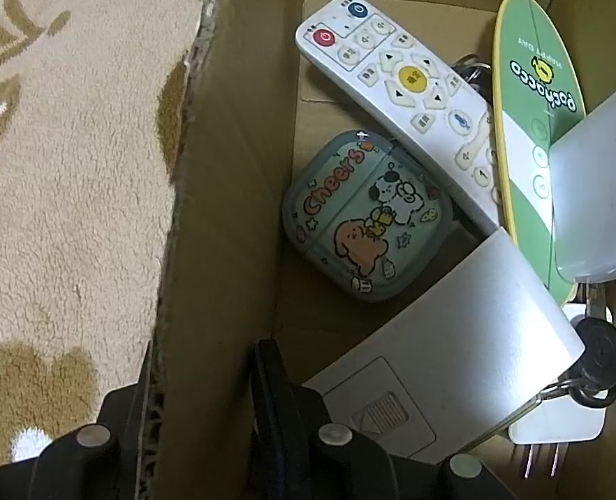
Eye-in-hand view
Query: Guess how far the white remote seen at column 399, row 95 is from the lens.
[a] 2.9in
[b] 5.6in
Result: [b] 5.6in
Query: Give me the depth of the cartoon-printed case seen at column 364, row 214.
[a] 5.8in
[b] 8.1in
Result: [a] 5.8in
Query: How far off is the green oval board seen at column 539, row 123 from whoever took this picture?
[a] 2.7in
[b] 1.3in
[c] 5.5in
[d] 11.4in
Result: [c] 5.5in
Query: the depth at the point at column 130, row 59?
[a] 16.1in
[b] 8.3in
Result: [b] 8.3in
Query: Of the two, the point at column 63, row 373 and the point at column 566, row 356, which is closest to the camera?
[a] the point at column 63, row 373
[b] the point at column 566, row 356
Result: [b] the point at column 566, row 356
